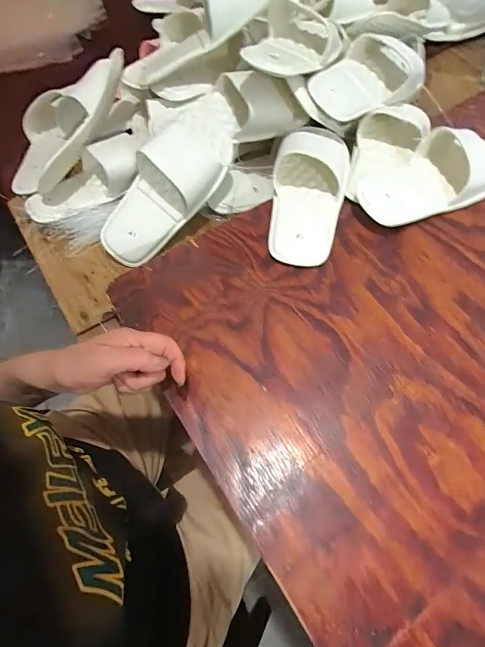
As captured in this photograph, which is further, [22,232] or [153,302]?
[22,232]

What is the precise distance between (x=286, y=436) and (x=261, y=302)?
0.15 metres

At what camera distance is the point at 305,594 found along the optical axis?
29.9 cm

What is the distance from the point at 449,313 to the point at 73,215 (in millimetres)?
519

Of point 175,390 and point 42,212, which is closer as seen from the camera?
point 175,390

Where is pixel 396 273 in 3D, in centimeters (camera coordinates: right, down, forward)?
(18.5, -5.9, 43.9)

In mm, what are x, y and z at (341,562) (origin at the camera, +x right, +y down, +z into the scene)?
(84, 203, 309)

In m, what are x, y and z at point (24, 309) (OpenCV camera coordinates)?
(-0.784, -0.051, 1.332)

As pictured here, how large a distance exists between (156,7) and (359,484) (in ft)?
3.24

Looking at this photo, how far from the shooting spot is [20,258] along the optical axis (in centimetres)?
135.7

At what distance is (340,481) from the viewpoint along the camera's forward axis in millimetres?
339

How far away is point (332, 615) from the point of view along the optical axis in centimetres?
29.2

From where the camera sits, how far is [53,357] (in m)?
0.34

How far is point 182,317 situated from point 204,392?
3.71 inches

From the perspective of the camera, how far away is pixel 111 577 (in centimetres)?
25.7

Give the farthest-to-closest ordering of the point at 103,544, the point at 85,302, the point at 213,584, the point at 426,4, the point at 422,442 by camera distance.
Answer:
the point at 426,4, the point at 85,302, the point at 213,584, the point at 422,442, the point at 103,544

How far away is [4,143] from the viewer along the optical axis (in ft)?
2.66

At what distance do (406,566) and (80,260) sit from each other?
1.751 feet

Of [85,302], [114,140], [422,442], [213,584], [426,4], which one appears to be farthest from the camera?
[426,4]

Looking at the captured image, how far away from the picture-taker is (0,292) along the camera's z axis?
4.286 ft

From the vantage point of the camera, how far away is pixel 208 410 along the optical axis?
1.223 ft

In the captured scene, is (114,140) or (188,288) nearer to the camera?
(188,288)

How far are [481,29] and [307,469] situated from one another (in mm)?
955
